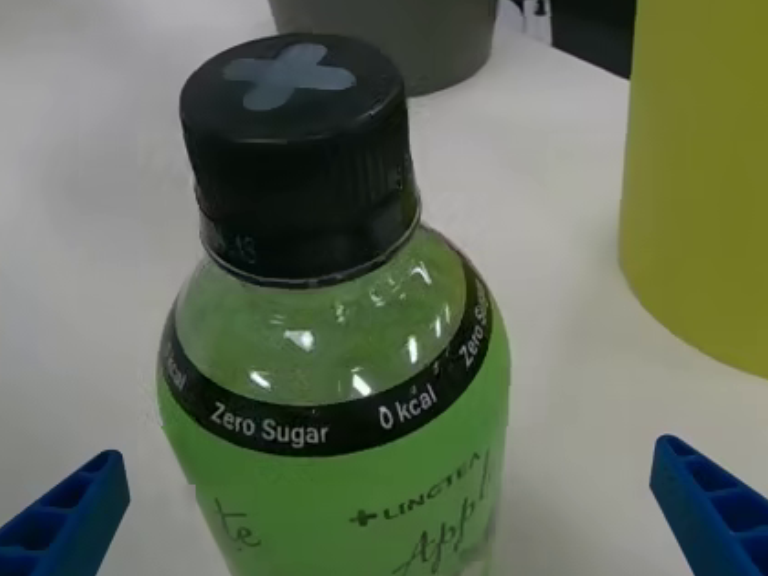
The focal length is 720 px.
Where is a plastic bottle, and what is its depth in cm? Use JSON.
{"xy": [328, 397], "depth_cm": 10.3}
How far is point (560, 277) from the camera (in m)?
0.357
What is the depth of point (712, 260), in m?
0.286
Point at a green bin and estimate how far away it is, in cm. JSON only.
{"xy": [739, 32], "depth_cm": 22.3}
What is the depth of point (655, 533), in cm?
25.8
